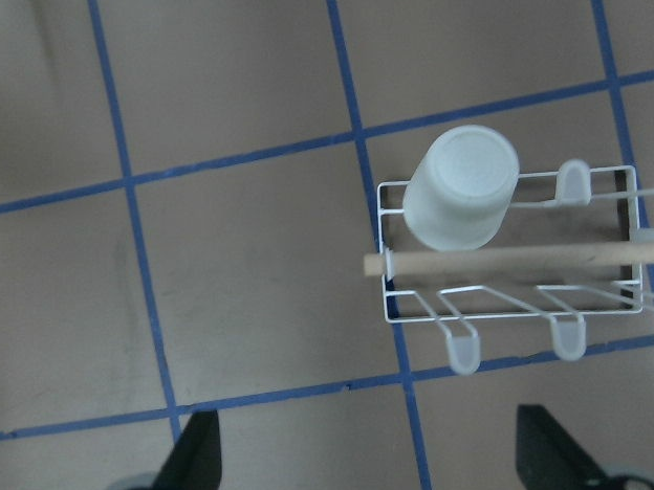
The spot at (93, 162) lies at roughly 20 inches from the camera.
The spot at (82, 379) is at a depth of 20 inches.
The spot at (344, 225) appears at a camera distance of 19 inches.
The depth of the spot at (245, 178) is 19 inches.
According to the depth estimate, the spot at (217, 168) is 19 inches from the camera.
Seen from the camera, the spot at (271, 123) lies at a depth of 19 inches.
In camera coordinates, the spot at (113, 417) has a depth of 20 inches.
